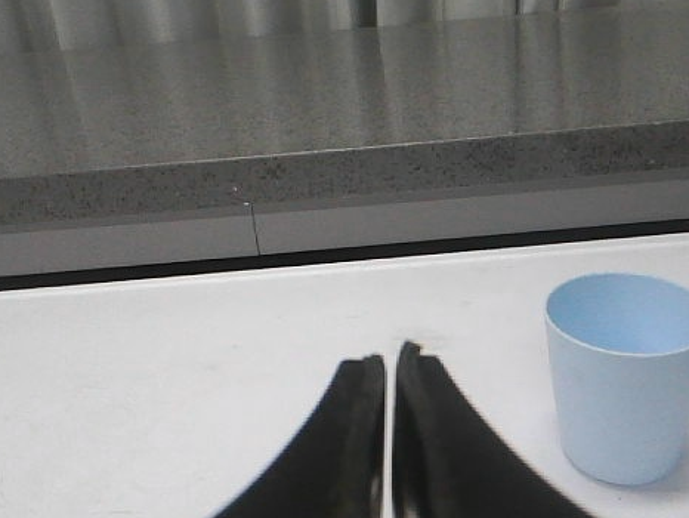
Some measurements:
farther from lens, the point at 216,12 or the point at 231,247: the point at 216,12
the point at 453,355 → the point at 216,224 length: 23.8 cm
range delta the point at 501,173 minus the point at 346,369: 44.0 cm
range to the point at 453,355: 46.1 cm
